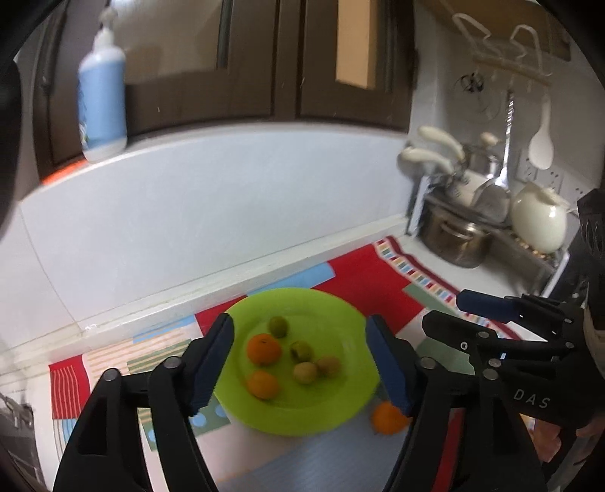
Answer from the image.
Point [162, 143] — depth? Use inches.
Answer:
About 7.7 inches.
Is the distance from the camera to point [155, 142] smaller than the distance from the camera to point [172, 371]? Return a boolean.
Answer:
false
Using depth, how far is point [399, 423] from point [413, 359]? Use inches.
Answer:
I get 6.7 inches.
